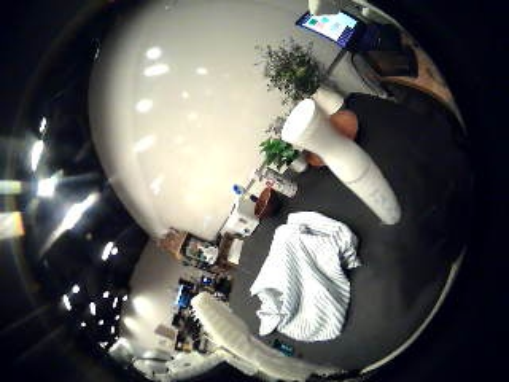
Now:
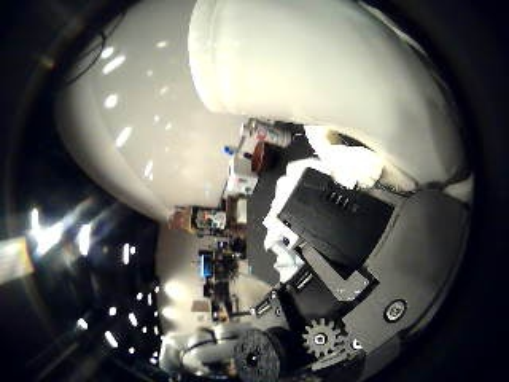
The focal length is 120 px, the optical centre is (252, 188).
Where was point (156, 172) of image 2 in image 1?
[163, 188]
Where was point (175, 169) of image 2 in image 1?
[182, 192]
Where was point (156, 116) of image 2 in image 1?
[179, 137]
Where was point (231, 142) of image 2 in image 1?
[241, 182]
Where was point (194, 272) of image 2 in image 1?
[168, 298]
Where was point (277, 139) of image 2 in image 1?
[283, 188]
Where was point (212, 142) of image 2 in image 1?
[223, 177]
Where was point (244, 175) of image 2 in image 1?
[246, 216]
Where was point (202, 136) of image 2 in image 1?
[216, 169]
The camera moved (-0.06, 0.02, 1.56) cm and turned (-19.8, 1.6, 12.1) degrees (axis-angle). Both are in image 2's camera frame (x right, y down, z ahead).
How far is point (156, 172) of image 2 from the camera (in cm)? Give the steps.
Match in image 1: (163, 188)
Lens distortion: too large to triangulate
Estimated depth ≈ 130.5 cm
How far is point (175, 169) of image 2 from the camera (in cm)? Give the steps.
Match in image 1: (182, 192)
Lens distortion: too large to triangulate
Estimated depth ≈ 126.7 cm
